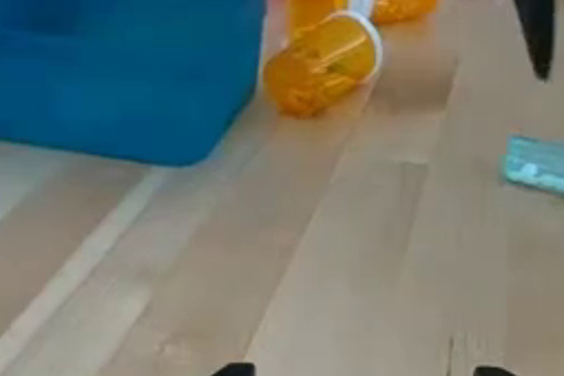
<question>Suppose a gap were cut just big enough for the blue bin at 85,56 to drop through. Could the orange bottle at 326,63 be dropped through it?
[A] no
[B] yes</question>
<answer>[B] yes</answer>
<question>If both sat the same distance from one lamp, which of the blue bin at 85,56 or the orange bottle at 326,63 would cast the larger shadow?
[A] the blue bin
[B] the orange bottle</question>
<answer>[A] the blue bin</answer>
